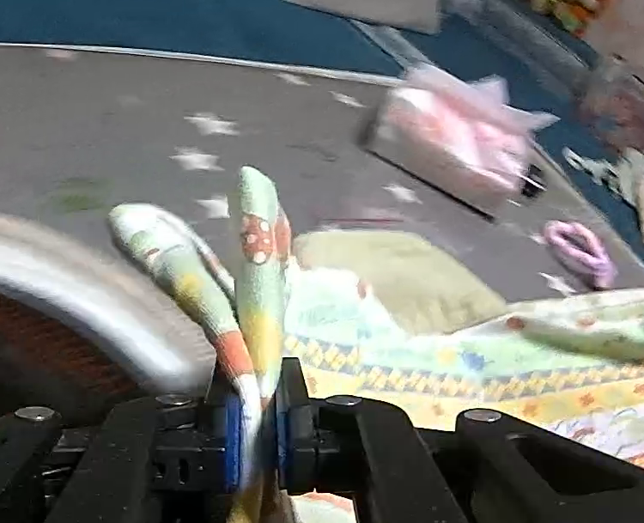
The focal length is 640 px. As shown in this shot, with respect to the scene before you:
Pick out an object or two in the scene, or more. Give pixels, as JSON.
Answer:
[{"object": "pale green printed cloth", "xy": [535, 354]}]

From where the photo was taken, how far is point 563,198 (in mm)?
611

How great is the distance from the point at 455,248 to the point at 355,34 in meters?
1.462

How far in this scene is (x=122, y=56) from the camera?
1.534ft

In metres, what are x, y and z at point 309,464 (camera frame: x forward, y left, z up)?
(0.103, 0.002, -0.034)

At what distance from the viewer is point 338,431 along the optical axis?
0.107 metres

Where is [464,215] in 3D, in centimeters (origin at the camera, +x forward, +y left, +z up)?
(49.7, -11.3, 3.5)

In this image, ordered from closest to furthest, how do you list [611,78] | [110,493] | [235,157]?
[110,493] < [235,157] < [611,78]

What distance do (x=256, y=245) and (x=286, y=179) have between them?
282 millimetres

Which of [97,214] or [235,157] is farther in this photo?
[235,157]

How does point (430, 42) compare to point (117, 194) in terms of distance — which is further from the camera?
point (430, 42)

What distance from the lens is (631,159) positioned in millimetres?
1650

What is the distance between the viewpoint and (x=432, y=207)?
1.589ft

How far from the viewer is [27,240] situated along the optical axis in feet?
0.981

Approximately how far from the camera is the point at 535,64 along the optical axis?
2.065m

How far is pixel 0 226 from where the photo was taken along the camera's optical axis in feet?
0.967

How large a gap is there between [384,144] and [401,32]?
1.586 meters

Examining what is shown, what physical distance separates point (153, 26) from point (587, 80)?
1386mm
